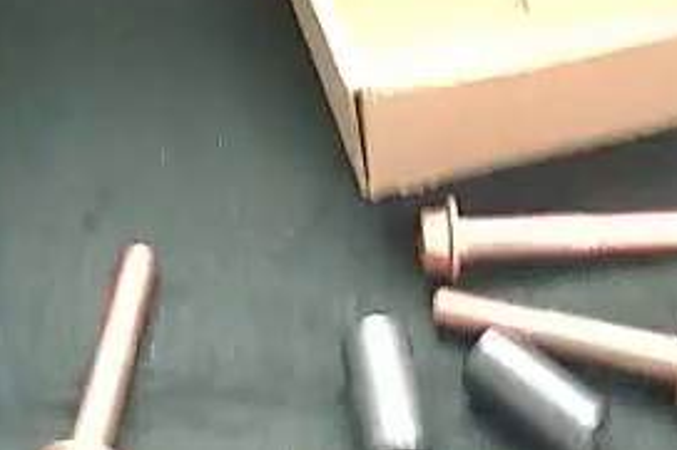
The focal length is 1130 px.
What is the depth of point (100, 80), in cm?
32.5
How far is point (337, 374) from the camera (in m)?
0.280
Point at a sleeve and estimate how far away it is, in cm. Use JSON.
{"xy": [384, 394], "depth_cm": 26.2}
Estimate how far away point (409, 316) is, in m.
0.289
